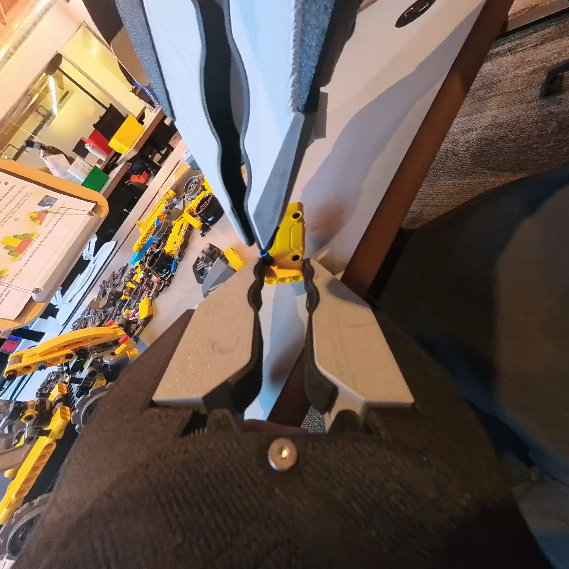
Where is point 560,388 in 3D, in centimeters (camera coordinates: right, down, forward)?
(16.3, 6.1, 14.3)

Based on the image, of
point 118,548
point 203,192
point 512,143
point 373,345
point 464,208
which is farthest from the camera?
point 512,143

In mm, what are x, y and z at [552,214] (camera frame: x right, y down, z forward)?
(196, -52, 177)

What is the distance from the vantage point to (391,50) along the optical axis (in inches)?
8.36

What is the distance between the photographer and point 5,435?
249 millimetres

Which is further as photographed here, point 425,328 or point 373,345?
point 425,328

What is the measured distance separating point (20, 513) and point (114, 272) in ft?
1.191

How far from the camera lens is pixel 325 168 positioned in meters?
0.193

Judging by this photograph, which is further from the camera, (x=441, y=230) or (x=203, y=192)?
(x=203, y=192)

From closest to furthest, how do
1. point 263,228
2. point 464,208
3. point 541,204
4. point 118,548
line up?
1. point 118,548
2. point 263,228
3. point 541,204
4. point 464,208

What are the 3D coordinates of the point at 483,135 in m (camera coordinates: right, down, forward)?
(0.726, -0.542, 0.884)

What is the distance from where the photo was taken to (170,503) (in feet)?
0.142

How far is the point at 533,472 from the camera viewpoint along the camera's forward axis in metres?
0.162

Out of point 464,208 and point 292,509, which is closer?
point 292,509

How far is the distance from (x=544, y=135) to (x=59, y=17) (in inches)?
306.85

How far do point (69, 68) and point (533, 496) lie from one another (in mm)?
7607

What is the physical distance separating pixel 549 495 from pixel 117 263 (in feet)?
2.094

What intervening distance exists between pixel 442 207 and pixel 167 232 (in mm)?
918

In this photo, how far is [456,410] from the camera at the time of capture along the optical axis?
6.1 centimetres

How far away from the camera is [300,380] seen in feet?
0.421

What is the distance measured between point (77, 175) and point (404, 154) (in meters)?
2.251

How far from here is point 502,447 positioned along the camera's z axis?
0.185m

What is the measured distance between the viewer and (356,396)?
0.211ft
